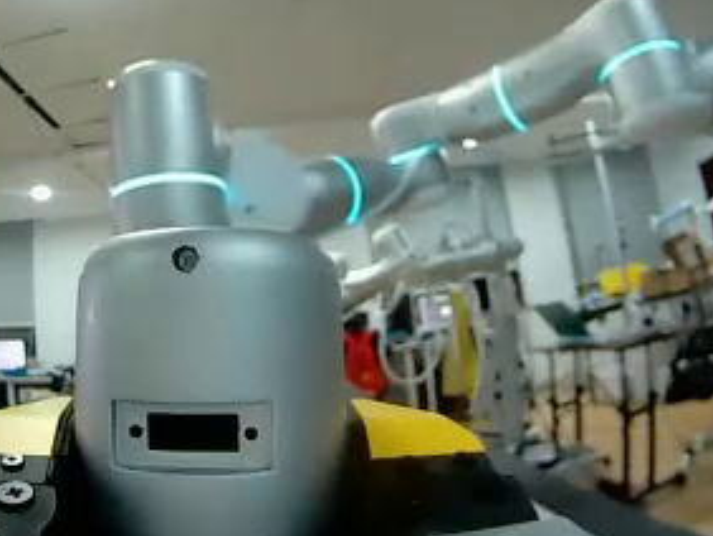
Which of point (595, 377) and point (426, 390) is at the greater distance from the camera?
Point (426, 390).
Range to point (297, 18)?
~2.69 metres.
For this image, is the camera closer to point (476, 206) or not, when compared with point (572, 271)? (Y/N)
Y.
